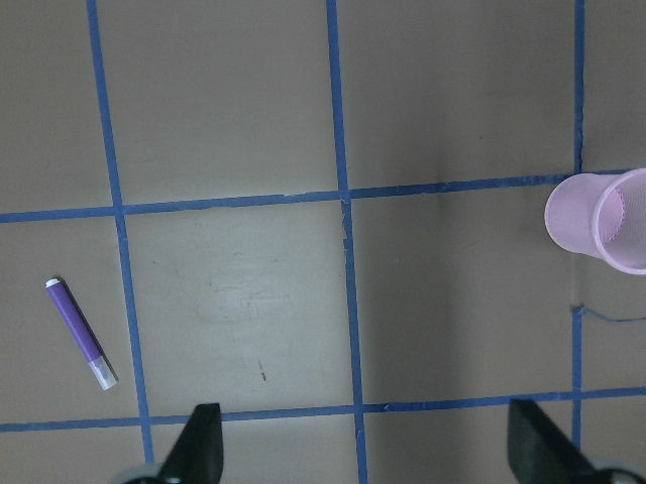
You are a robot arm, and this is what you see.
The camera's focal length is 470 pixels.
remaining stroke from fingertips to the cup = 239 mm
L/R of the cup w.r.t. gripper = Right
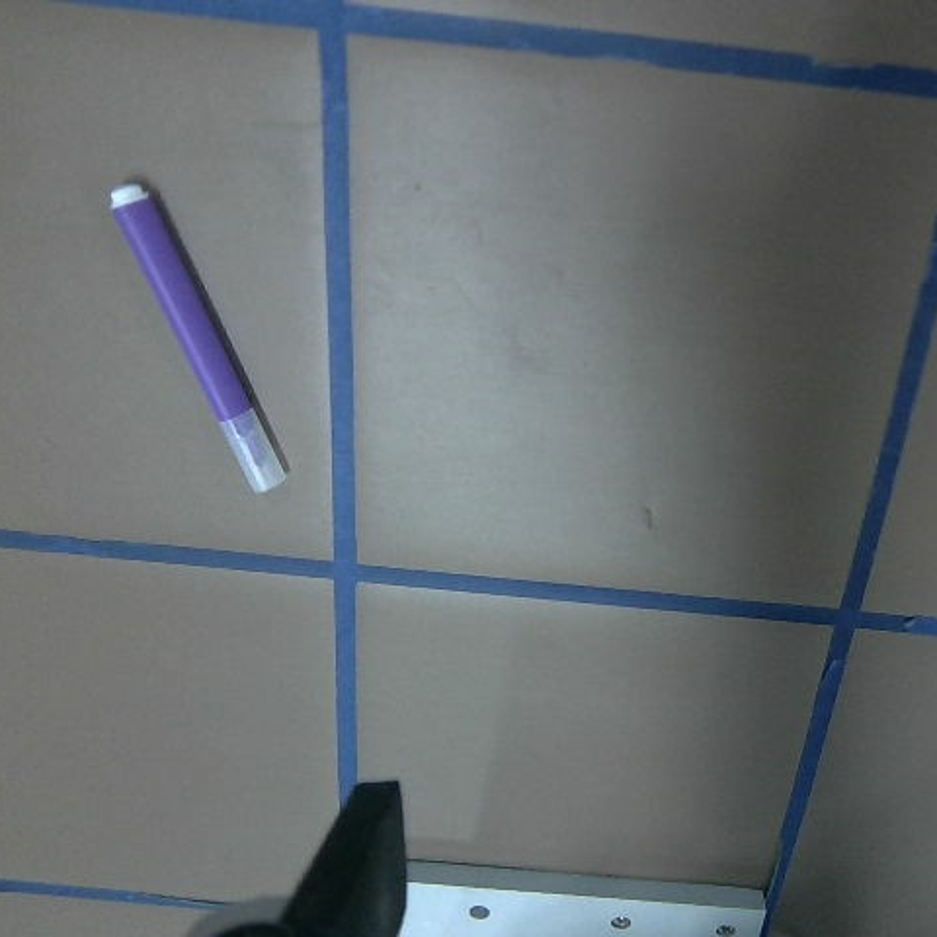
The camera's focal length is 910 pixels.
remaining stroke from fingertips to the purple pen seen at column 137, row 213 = 203 mm
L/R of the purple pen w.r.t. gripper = Left
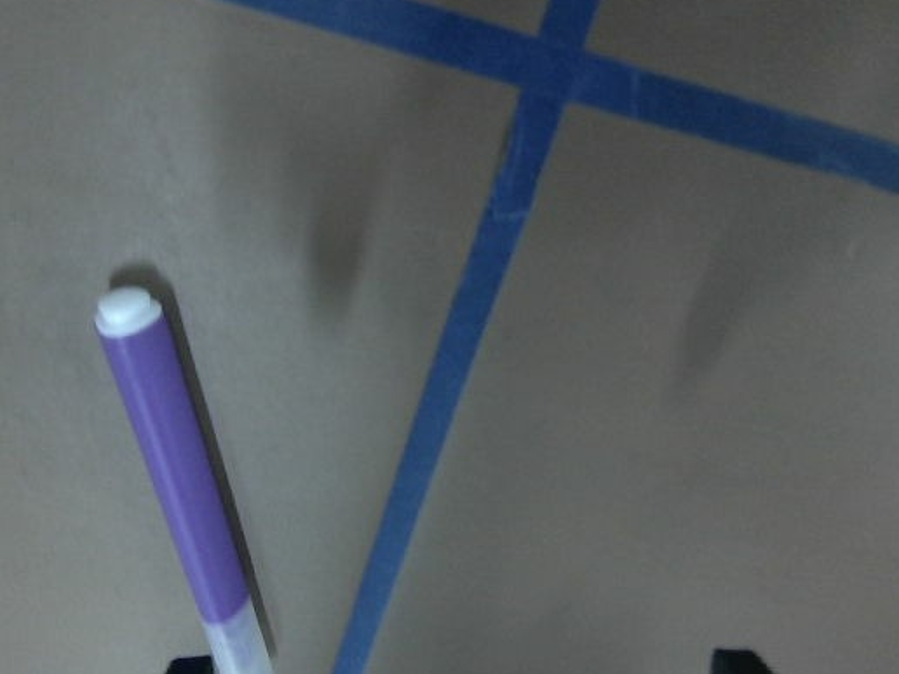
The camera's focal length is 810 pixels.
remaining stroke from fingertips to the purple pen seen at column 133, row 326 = 27 mm
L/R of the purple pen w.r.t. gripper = Left
